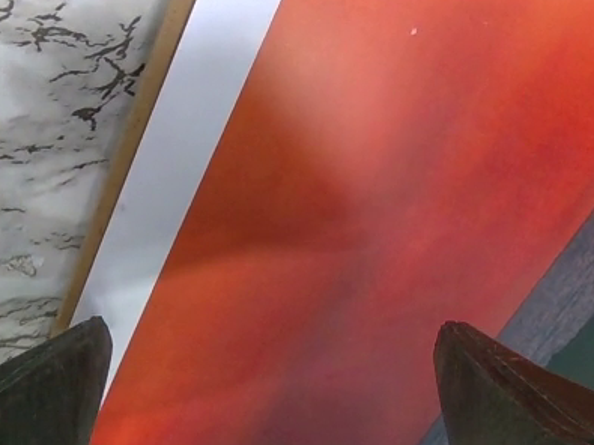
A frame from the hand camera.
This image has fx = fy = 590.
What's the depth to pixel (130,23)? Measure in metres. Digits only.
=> 0.125
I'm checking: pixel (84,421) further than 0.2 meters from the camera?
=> No.
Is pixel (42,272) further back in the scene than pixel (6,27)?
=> Yes.
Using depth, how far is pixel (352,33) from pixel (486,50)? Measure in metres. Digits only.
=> 0.038
